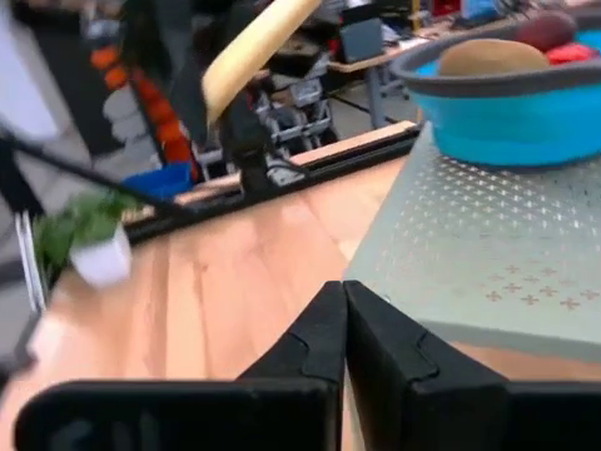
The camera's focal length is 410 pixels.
how far between the surface at x=254, y=330 and the surface at x=581, y=282
(Unit: millimetres) 327mm.
Find the depth of the surface at x=581, y=282. (Unit: millimetres) 197mm.
What's the range from the camera to the surface at x=254, y=330 (millimetres)? 449mm.
What's the camera's distance to the surface at x=28, y=123 (millimetres)? 4441mm.
